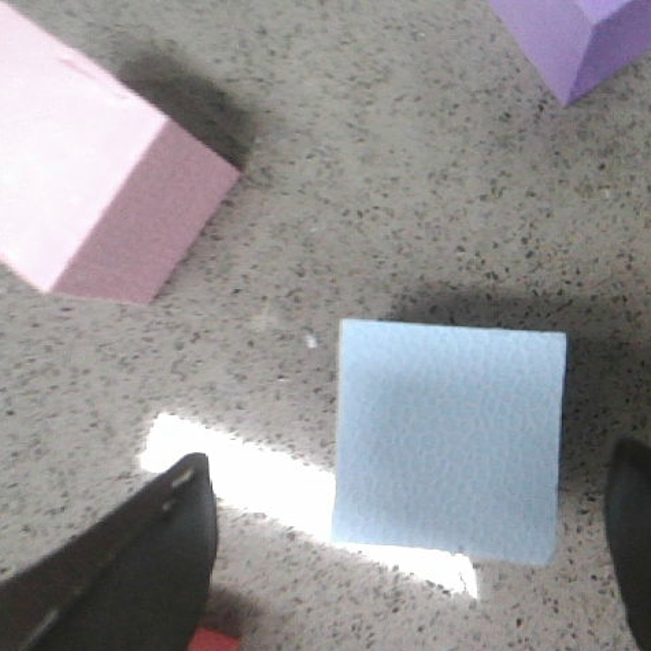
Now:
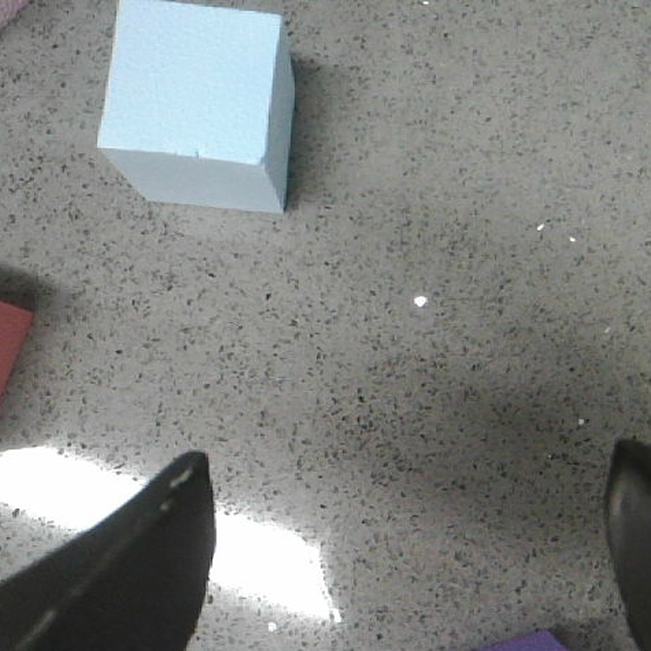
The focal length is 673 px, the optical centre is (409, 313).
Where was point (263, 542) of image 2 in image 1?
out of view
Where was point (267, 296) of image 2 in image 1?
[519, 624]
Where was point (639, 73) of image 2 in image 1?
out of view
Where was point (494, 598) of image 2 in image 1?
out of view
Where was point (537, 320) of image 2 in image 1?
out of view
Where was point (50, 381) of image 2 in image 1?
out of view
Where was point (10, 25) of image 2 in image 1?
[181, 268]
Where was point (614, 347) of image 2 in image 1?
out of view
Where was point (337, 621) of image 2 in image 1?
out of view
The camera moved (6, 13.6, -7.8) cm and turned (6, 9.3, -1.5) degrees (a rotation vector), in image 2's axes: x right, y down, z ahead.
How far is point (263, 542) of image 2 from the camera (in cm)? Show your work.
Match in image 1: out of view, so can't triangulate
Depth by eye ≈ 28.1 cm
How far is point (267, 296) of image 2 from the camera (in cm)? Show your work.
Match in image 1: (519, 624)
Lens distortion: small
Corrected for the turn = (519, 624) rotated by (-6, -9.3, 1.5) degrees = (402, 711)
Parallax in y = 711 - 296 = 415 px
Pixels from centre = 711 - 313 = 398 px
Depth = (focal length · move down - pixels from centre · move ahead) / parallax = (673 · 13.6 - 398 · (-7.8)) / 415 = (9152.8 - (-3104.4)) / 415 = 12257.2 / 415 = 29.5 cm
